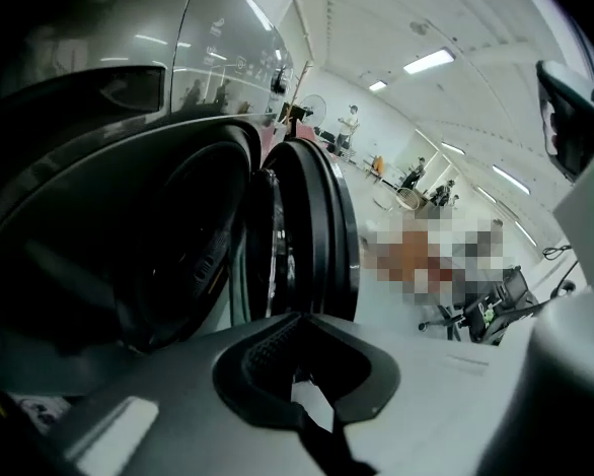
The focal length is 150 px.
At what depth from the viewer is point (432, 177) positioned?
15.979 feet

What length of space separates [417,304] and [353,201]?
2.164 meters

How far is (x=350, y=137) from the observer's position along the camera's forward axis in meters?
4.710

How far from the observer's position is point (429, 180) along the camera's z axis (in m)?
4.942

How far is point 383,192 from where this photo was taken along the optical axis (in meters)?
4.206

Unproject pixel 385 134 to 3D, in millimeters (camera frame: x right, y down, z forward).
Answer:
(3236, -3841, 4535)

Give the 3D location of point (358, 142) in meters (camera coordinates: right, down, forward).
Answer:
(2.211, -3.493, 4.838)

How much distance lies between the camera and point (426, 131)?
4092 mm

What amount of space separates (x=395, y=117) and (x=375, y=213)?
14.959 feet

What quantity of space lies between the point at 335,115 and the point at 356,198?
3712 mm

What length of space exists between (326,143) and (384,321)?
527.4 cm

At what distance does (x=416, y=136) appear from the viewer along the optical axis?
4.347 metres

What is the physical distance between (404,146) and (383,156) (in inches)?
40.05

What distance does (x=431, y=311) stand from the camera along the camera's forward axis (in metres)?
1.085

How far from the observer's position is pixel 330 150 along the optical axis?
4.779 m

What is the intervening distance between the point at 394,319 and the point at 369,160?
5.893 m

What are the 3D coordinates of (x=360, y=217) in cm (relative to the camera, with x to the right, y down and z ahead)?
(106.4, -34.5, 245.0)

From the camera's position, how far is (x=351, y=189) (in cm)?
323.1
